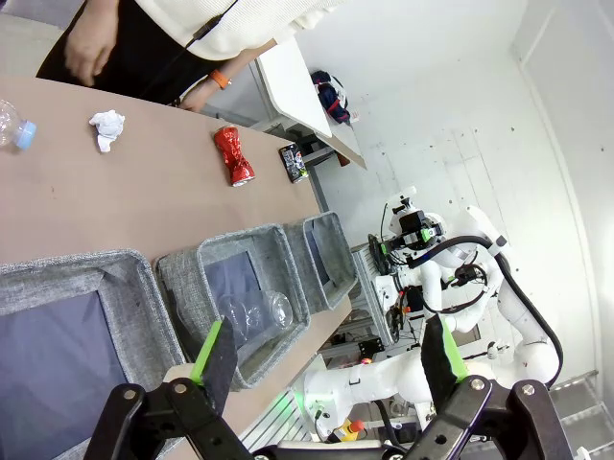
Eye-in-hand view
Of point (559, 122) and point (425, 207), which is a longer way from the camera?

point (425, 207)

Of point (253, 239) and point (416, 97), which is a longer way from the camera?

point (416, 97)

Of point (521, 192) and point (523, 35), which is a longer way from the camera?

point (521, 192)

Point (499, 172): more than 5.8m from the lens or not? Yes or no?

No.

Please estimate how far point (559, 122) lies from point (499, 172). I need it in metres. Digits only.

0.82

